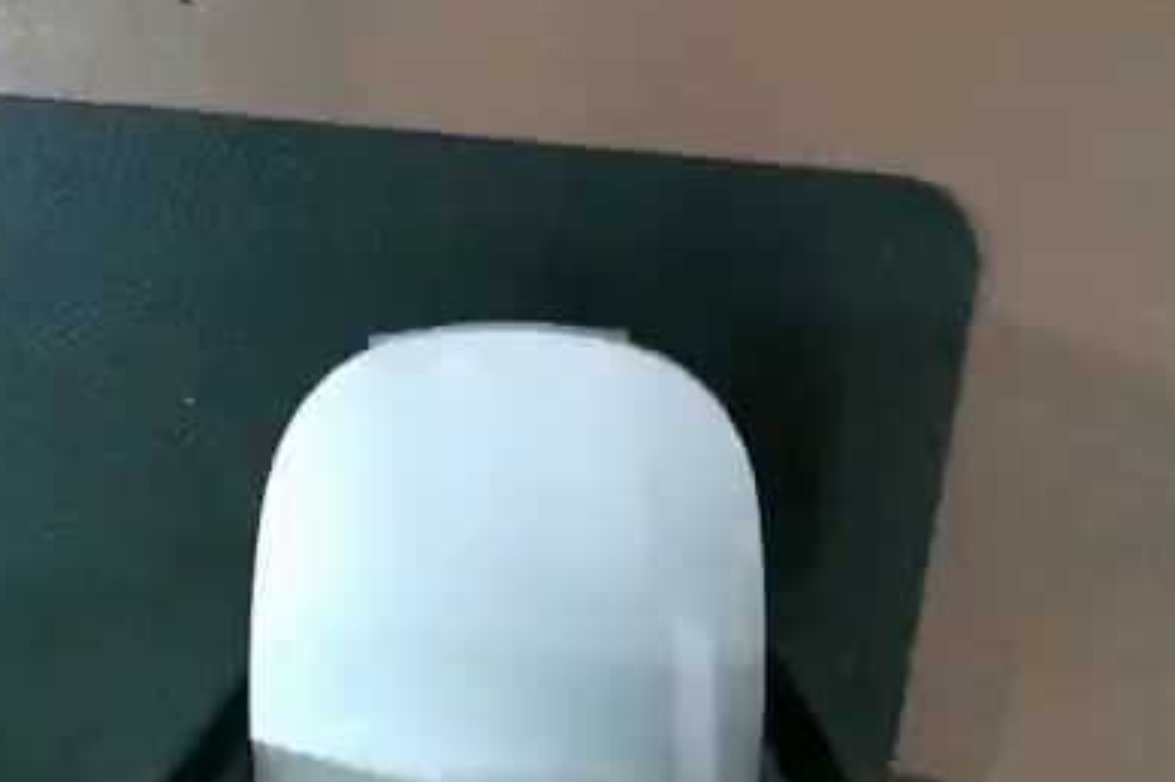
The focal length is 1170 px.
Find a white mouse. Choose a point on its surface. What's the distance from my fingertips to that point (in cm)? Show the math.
Where the fingertips would meet: at (525, 692), depth: about 15.6 cm
White mouse: at (508, 611), depth: about 13.1 cm
Ahead = object depth - fingertip depth = 13.1 - 15.6 = -2.5 cm
Right of the fingertips: about -0.1 cm
Down from the fingertips: about -1.8 cm
Distance = sqrt(ahead^2 + right^2 + down^2) = sqrt((-2.5)^2 + (-0.1)^2 + (-1.8)^2) = 3.1 cm
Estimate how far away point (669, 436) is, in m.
0.134
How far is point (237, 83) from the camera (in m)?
0.155
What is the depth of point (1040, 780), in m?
0.167
